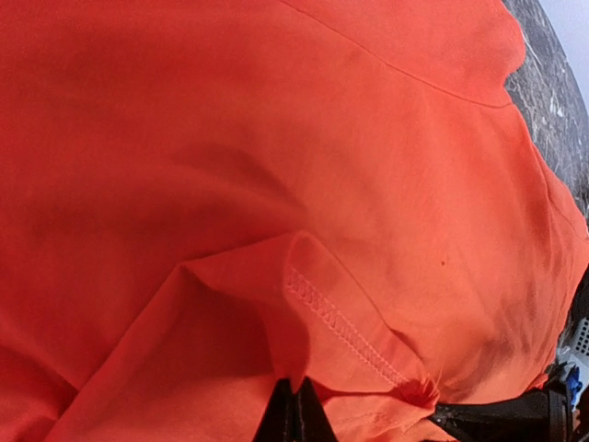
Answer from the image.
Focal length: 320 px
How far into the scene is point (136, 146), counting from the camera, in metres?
Estimated at 0.073 metres.

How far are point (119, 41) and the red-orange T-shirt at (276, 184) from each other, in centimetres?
That's roughly 6.0 centimetres.

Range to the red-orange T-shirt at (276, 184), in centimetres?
That's 9.1 centimetres.

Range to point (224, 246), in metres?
Approximately 0.087 metres.

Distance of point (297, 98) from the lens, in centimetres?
8.9 centimetres or so.

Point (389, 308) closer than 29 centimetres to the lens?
Yes.

